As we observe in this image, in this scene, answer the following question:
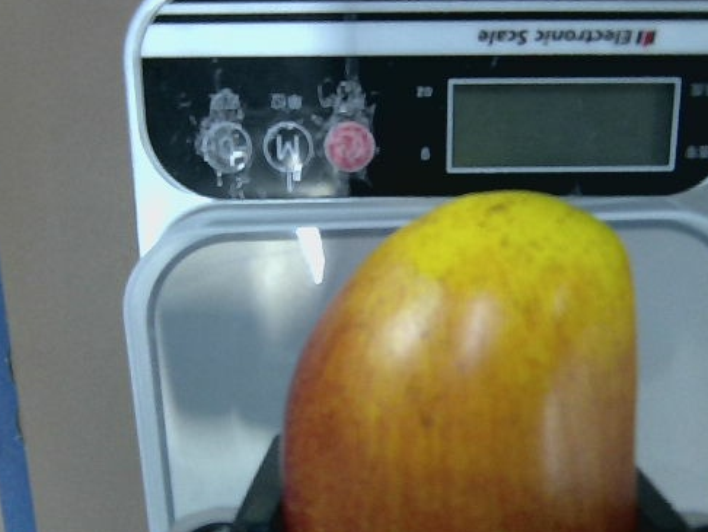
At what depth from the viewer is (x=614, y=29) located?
6.13 inches

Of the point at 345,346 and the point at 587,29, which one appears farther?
the point at 587,29

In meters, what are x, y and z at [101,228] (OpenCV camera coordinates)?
(-0.070, -0.011, 0.192)

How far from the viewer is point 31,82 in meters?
0.181

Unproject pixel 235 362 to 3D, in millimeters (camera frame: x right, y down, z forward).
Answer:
(-28, 23, 166)

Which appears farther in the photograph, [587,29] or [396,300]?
[587,29]

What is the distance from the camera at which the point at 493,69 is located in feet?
0.521

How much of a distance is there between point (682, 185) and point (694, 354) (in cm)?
4.2

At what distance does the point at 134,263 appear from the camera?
0.194 m

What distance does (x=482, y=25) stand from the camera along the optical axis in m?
0.157

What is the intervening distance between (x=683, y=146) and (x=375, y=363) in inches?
4.05

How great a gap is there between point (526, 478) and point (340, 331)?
0.127 feet

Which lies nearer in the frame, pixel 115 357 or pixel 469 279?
pixel 469 279

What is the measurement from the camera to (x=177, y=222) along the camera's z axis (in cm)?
16.9

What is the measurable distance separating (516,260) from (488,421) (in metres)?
0.027

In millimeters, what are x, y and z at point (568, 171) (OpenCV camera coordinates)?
(53, -23, 164)

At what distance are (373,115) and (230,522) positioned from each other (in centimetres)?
9.5

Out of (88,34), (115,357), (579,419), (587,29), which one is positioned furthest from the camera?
(115,357)

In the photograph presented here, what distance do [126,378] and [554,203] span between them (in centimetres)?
13.9

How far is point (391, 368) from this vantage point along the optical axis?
0.359 ft

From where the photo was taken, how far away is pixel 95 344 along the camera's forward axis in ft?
0.661

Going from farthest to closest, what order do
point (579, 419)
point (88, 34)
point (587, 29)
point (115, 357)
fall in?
point (115, 357) → point (88, 34) → point (587, 29) → point (579, 419)

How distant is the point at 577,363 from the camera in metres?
0.109
